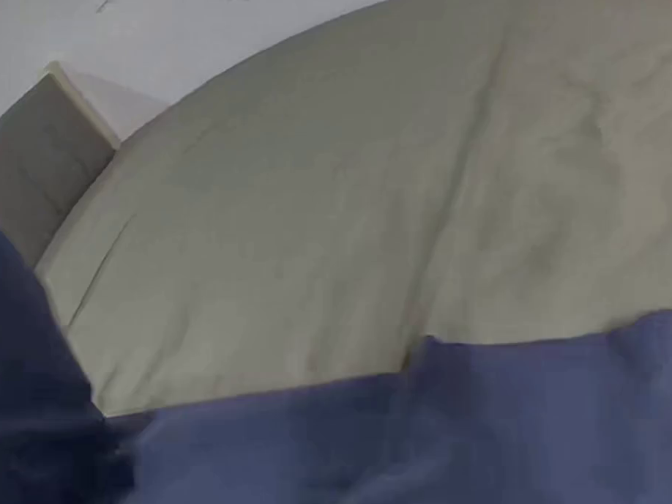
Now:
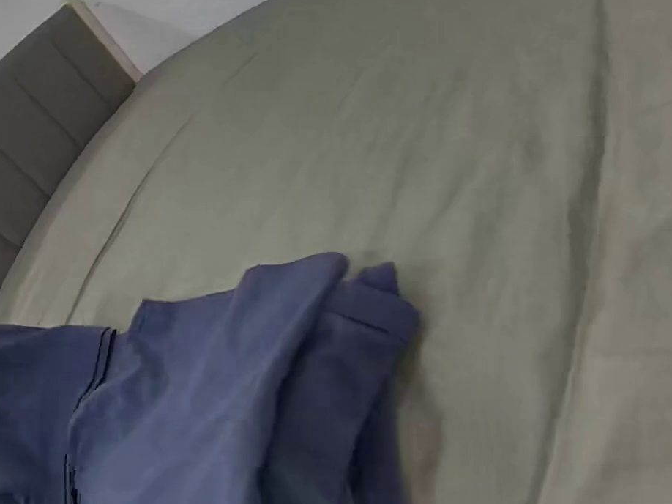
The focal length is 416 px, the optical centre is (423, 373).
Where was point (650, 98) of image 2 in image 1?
[521, 143]
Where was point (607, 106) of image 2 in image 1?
[475, 159]
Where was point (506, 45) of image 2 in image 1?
[403, 107]
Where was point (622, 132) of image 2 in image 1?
[482, 184]
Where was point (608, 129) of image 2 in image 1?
[470, 183]
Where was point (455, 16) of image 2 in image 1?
[371, 79]
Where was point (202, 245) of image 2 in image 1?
[144, 315]
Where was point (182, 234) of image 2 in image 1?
[132, 304]
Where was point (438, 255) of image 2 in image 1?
[303, 322]
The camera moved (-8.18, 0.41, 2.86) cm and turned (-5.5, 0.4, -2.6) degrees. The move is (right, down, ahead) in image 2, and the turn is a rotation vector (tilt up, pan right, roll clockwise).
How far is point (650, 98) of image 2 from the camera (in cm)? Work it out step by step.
Match in image 1: (521, 143)
Lens distortion: too large to triangulate
Depth ≈ 22.1 cm
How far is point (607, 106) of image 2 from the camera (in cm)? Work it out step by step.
Match in image 1: (475, 159)
Lens distortion: too large to triangulate
Depth ≈ 22.7 cm
